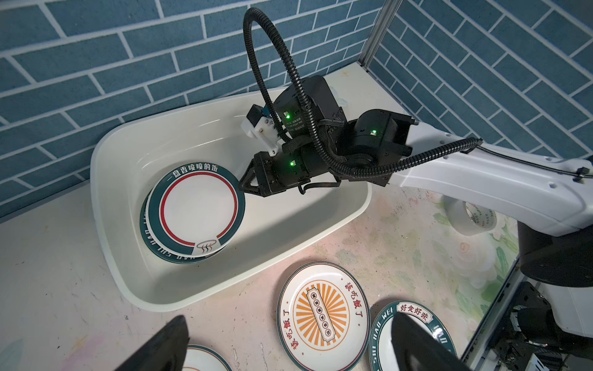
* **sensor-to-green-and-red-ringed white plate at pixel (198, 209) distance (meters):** 0.42
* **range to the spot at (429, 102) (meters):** 0.67
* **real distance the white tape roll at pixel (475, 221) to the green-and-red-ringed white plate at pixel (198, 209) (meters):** 0.68
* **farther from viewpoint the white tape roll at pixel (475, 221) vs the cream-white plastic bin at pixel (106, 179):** white tape roll
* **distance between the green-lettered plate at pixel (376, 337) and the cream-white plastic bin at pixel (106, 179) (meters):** 0.55
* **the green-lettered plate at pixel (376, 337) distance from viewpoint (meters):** 0.39
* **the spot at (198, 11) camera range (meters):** 0.34
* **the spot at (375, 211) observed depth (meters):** 0.51
